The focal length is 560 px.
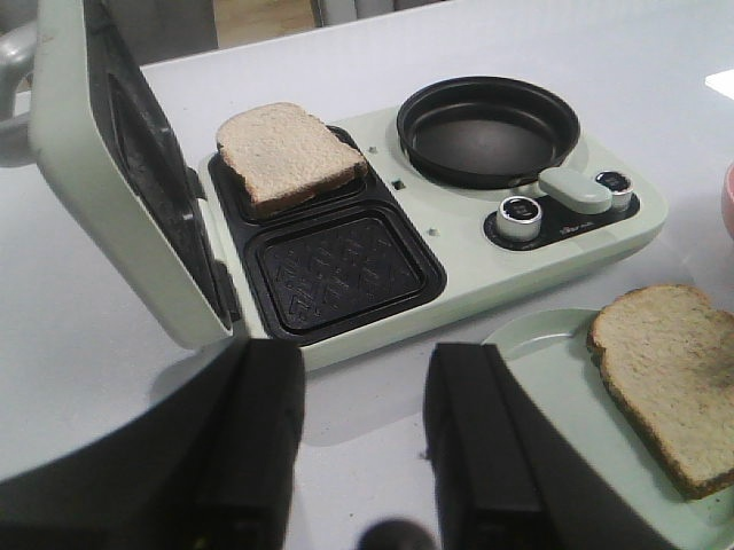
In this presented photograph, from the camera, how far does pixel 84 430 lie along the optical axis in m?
0.402

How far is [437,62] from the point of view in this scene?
0.775 metres

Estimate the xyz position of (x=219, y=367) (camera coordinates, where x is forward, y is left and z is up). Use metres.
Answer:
(0.101, 0.027, -0.021)

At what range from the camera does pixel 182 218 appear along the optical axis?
0.381 meters

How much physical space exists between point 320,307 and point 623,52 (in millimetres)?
614

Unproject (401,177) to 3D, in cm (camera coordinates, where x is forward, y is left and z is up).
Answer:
(49.9, -3.0, 6.4)

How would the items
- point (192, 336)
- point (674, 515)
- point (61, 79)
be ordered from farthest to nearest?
point (674, 515) → point (192, 336) → point (61, 79)

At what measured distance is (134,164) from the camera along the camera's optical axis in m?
0.291

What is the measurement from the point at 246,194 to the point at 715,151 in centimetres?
49.1

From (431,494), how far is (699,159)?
0.459 m

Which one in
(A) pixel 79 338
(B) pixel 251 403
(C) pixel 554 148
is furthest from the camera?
(C) pixel 554 148

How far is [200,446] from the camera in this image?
7.8 cm

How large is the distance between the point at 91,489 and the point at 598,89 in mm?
748

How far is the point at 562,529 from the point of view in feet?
0.217

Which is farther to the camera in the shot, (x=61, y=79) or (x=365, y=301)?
(x=365, y=301)

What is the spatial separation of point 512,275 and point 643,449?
5.55 inches

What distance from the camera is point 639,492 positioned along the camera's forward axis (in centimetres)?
35.2

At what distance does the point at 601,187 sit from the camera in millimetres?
414

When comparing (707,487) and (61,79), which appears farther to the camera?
(707,487)

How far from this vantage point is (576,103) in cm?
68.3

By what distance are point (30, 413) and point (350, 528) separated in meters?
0.250

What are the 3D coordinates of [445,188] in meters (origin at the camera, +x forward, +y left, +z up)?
(0.485, -0.067, 0.053)
